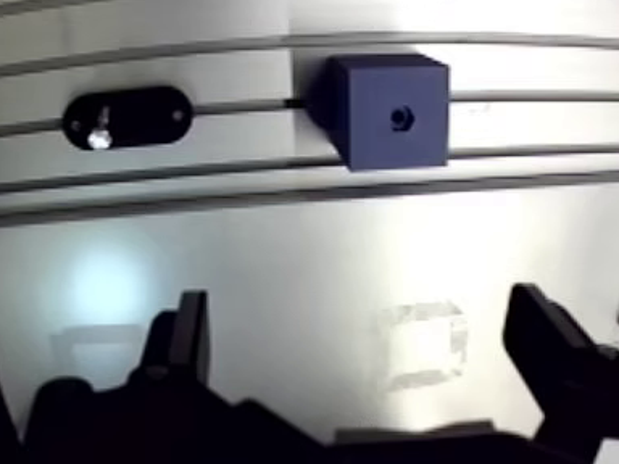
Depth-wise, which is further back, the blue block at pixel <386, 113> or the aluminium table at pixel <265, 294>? The aluminium table
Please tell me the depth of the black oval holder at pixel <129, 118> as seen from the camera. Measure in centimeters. 45.7 cm
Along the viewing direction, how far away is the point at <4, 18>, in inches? 16.6 in
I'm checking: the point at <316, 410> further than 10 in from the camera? Yes
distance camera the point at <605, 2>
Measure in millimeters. 481 mm
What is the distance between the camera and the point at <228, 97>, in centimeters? 47.5 cm
